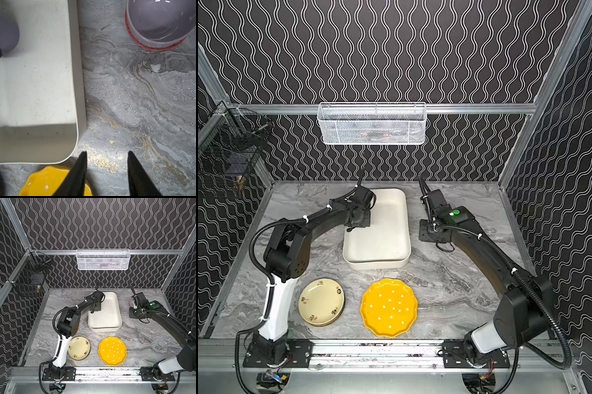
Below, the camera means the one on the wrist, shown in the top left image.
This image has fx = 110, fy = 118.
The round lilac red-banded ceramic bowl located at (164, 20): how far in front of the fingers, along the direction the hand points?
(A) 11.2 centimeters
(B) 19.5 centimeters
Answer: (B) 19.5 centimeters
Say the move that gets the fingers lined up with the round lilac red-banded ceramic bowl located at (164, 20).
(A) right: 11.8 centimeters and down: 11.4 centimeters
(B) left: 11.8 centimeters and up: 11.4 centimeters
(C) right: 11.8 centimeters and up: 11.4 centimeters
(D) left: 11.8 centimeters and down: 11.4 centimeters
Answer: (C) right: 11.8 centimeters and up: 11.4 centimeters
